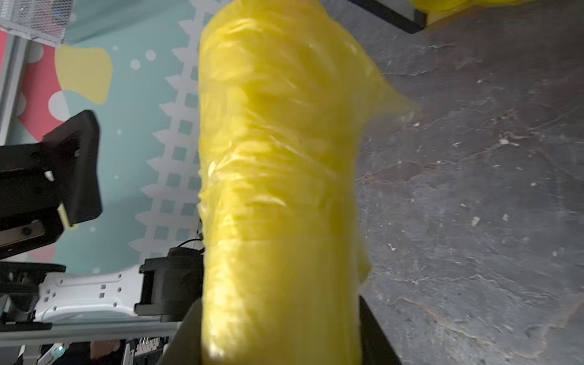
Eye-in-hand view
### Given point (67, 220) and point (404, 23), return the one closer to the camera.
Should be point (67, 220).

### Quick one: point (145, 112) nearer the lens than point (275, 218)? Reply YES or NO.
NO.

### what depth is point (530, 181) at
20.5 centimeters from the camera.

### Please give distance of point (145, 112) from point (404, 23).
It comes to 57.9 centimeters.

